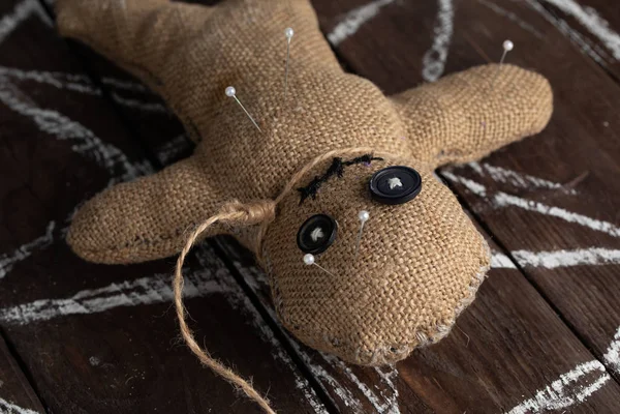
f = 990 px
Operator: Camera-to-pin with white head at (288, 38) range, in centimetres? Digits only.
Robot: 37.0
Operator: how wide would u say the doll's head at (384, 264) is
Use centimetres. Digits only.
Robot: 7.8
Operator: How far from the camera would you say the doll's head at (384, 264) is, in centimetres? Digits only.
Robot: 33.4
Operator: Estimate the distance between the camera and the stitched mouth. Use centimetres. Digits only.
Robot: 35.1
